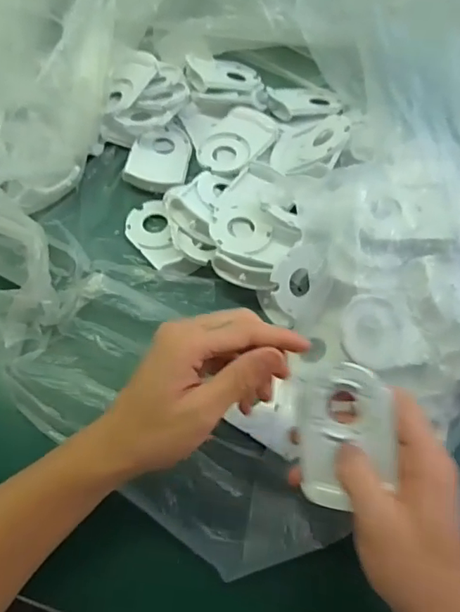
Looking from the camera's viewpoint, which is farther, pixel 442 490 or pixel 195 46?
pixel 195 46

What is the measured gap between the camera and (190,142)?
1.778 feet

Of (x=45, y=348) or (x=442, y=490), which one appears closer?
(x=442, y=490)

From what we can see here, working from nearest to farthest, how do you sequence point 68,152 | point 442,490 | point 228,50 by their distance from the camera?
point 442,490
point 68,152
point 228,50

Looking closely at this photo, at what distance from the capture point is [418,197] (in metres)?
0.40

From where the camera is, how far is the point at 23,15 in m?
0.52

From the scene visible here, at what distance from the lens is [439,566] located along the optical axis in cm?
27.7

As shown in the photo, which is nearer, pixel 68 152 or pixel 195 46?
pixel 68 152

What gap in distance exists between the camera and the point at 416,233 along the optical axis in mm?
394

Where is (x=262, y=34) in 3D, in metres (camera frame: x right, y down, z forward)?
(0.035, -0.292, 0.563)

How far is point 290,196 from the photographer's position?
0.45 meters

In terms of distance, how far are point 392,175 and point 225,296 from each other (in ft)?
0.55

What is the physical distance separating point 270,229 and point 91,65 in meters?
0.23

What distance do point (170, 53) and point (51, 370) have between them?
15.74 inches

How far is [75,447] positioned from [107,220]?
0.812 feet

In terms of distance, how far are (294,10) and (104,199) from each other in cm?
28.8

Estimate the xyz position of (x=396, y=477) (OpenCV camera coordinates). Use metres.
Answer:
(0.093, 0.096, 0.300)

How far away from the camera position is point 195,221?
458mm

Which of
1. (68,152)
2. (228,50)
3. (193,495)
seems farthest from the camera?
(228,50)

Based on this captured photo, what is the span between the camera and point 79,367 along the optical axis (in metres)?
0.42

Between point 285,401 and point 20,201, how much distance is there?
0.954 ft

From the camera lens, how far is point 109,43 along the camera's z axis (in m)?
0.49

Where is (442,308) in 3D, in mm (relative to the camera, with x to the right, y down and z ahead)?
(150, 2, 376)
